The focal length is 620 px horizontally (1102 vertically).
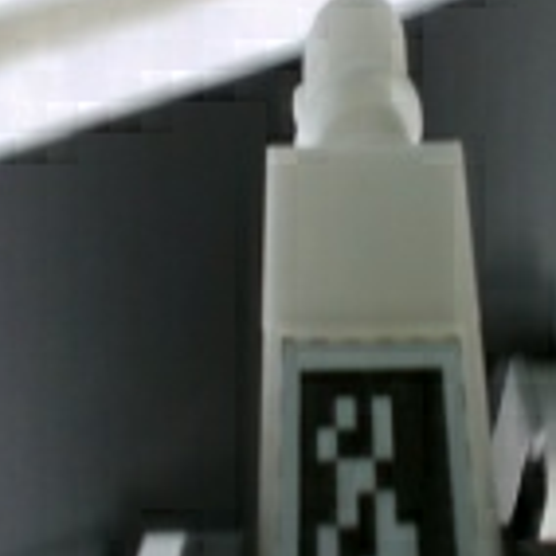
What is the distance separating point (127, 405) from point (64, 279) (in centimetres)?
7.6

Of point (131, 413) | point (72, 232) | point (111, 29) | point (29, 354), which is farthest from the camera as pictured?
point (131, 413)

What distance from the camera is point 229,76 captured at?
26.7 centimetres

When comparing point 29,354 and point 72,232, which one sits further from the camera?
point 29,354

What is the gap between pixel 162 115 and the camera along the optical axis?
0.274m

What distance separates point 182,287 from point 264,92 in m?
0.089

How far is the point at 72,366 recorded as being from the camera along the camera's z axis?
356 mm

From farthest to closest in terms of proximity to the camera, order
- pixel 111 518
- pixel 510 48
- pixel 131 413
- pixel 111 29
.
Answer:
pixel 111 518 > pixel 131 413 > pixel 510 48 > pixel 111 29

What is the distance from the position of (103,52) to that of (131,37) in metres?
0.010

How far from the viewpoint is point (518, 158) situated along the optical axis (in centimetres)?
30.8

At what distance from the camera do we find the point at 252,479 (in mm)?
450

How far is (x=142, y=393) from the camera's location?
378 millimetres

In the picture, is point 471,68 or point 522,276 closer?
point 471,68

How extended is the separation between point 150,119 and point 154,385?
4.97 inches

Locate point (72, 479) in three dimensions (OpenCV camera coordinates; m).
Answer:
(-0.132, 0.073, 0.417)

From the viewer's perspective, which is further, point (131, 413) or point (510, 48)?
point (131, 413)

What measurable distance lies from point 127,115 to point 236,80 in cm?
4.8

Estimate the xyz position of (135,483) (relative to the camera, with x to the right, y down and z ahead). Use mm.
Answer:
(-96, 78, 430)

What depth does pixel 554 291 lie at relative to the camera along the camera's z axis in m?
0.372

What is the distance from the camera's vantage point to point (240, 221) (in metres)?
0.312

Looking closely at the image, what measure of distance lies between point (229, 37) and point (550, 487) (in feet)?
0.910

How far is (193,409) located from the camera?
1.291 ft

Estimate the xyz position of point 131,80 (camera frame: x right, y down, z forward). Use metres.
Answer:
(-0.051, -0.039, 0.223)
